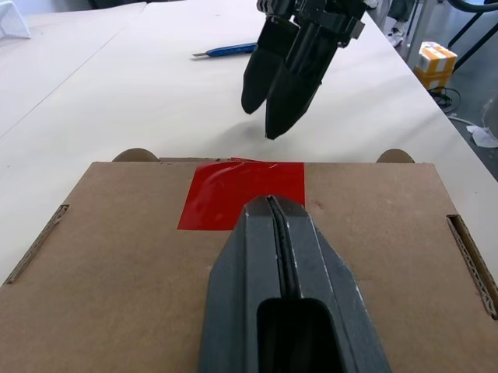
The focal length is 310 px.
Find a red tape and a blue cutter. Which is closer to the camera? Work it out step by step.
Red tape: pixel (240, 193), depth ≈ 11.6 cm
Blue cutter: pixel (226, 50), depth ≈ 38.9 cm
Compare the depths: 11.6 < 38.9
Closer: red tape
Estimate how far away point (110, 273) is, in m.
0.096
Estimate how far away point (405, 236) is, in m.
0.102
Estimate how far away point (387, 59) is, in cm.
36.8
